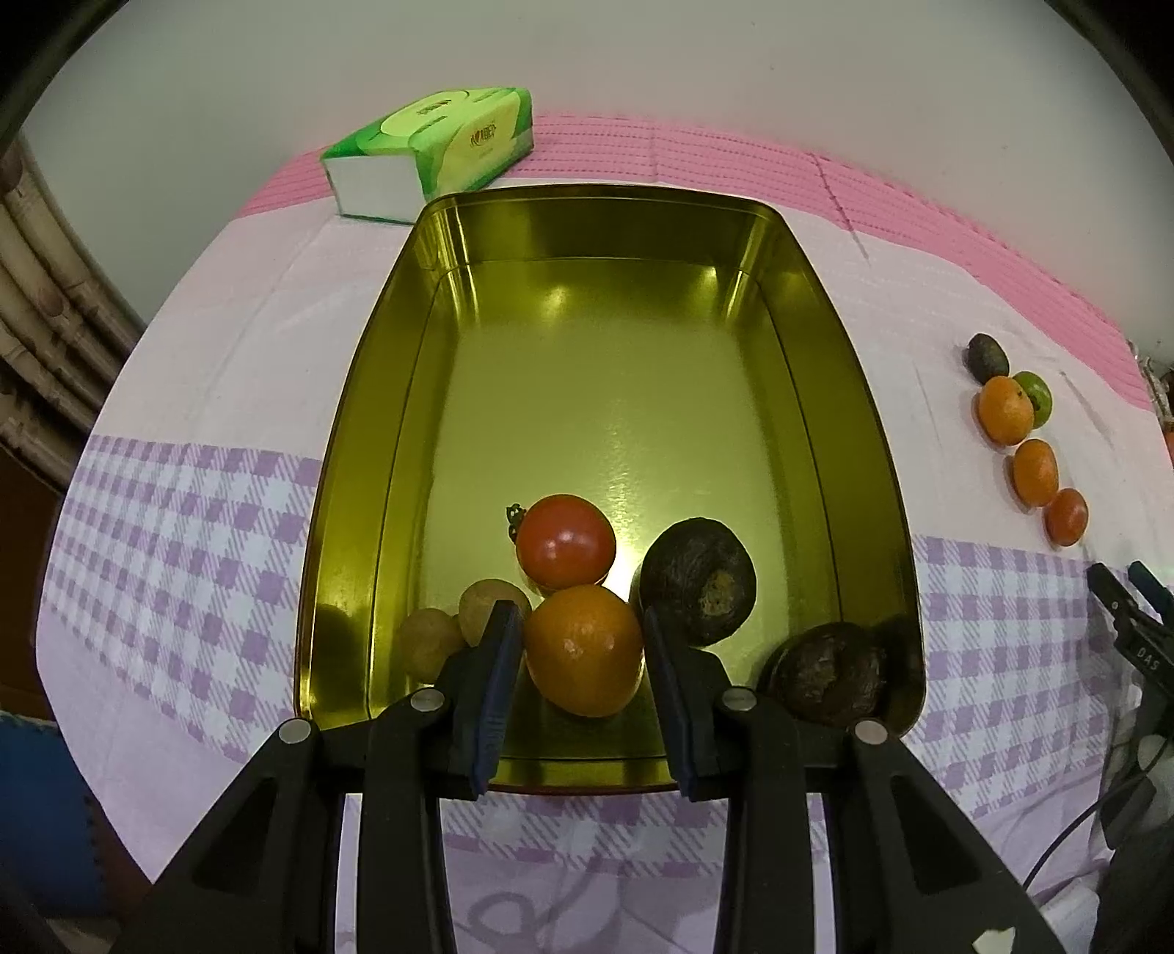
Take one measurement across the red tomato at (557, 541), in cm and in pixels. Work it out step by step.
Real size: about 3.0 cm
Edge pixels: (517, 549), (613, 532)
Size in pixels = sqrt((613 - 517)^2 + (549 - 532)^2) = 97 px
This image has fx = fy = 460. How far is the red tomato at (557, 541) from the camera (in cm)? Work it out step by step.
Distance from the camera = focal length * real size / size in pixels = 460 * 3.0 / 97 = 14.2 cm
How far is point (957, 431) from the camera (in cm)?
18.7
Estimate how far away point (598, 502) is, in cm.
16.9
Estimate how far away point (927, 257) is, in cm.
24.8
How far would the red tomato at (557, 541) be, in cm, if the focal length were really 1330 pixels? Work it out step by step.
Distance from the camera = focal length * real size / size in pixels = 1330 * 3.0 / 97 = 41.1 cm
